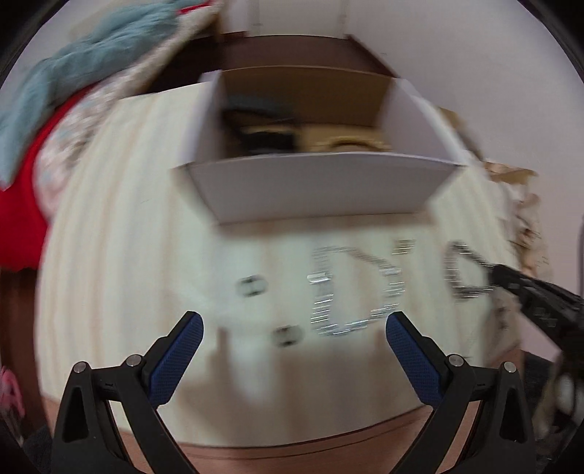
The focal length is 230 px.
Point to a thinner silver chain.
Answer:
(358, 288)

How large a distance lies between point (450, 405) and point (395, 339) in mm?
56

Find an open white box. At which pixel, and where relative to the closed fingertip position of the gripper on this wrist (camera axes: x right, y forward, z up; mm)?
(321,186), offset (18, 5, 73)

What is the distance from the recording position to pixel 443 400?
44mm

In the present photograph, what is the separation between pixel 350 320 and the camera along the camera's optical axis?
0.15 metres

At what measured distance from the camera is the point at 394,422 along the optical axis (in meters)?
0.12

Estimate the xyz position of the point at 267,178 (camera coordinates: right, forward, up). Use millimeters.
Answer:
(-15, 122, 39)

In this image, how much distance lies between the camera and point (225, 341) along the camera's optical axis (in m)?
0.14

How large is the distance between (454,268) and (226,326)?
0.666ft

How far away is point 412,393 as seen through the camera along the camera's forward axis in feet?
0.43

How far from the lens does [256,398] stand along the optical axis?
12.9 cm

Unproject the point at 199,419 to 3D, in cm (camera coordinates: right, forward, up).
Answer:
(-6.9, 11.8, -12.6)

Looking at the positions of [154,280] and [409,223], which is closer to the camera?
[154,280]

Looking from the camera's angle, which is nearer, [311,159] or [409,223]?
[311,159]

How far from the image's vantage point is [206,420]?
4.65 inches

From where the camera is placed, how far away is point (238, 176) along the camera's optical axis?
116 mm

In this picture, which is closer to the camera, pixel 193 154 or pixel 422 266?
pixel 193 154

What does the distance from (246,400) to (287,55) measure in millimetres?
1803
